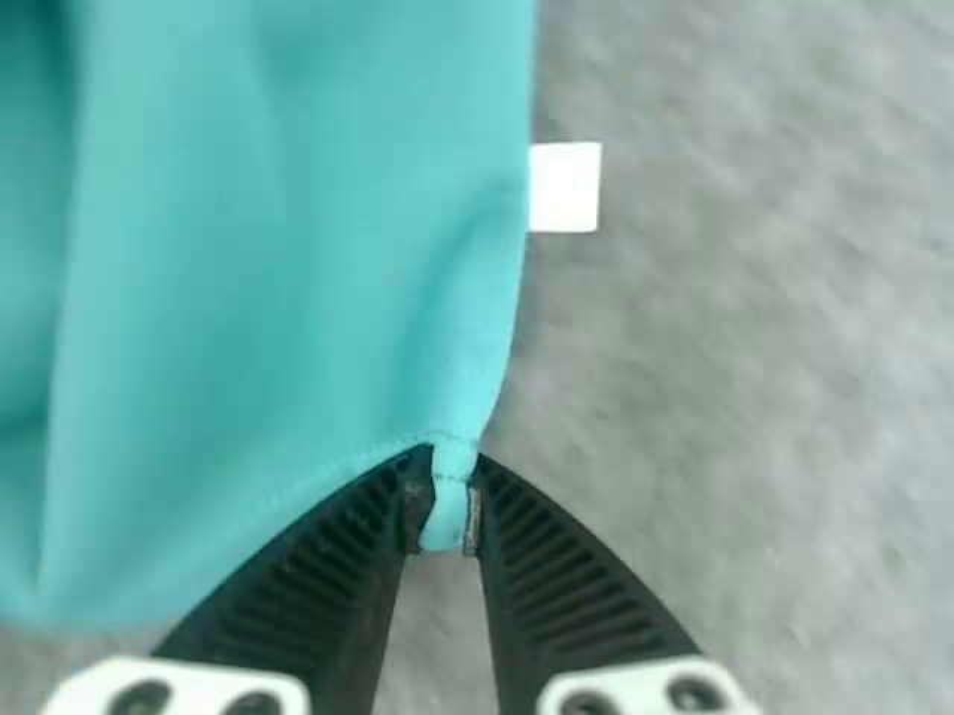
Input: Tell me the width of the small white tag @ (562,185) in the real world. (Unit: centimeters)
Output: 1.3 centimeters
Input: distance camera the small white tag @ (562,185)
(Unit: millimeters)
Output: 120 millimeters
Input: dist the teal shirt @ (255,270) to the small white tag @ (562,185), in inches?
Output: 2.2 inches
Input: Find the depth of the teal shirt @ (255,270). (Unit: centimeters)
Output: 11.3 centimeters
